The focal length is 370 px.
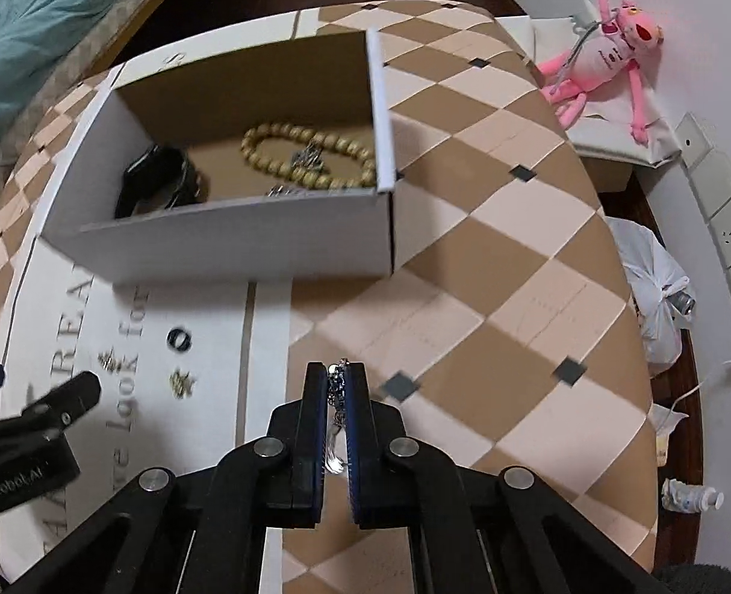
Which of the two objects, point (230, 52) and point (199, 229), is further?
point (230, 52)

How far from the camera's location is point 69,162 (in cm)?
15.1

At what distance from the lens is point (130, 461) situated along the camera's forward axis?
0.160 m

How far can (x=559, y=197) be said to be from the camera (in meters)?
0.196

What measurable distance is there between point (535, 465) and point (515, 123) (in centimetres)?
21.0

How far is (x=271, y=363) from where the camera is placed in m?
0.176

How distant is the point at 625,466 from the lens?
0.437 feet

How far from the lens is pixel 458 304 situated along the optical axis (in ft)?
0.588

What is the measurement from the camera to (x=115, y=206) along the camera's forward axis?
0.646 feet

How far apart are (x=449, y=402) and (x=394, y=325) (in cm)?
4.6

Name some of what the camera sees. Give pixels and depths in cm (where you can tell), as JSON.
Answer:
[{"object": "black band", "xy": [159, 176]}, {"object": "silver chain", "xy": [337, 411]}, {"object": "pink plush toy", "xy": [608, 50], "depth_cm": 45.8}, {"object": "black ring", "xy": [177, 338]}, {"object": "teal blanket", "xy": [6, 80]}, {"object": "plastic bag", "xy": [656, 303]}]

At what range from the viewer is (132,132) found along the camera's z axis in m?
0.205

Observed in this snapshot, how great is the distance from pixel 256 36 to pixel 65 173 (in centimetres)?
25.1

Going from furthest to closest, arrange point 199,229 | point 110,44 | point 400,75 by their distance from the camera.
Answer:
1. point 110,44
2. point 400,75
3. point 199,229

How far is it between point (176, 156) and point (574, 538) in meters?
0.261

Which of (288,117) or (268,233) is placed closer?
(268,233)

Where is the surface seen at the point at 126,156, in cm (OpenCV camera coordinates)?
(-16.1, -9.5, 20.2)

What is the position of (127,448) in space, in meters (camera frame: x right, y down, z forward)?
(-0.130, 0.087, 0.163)
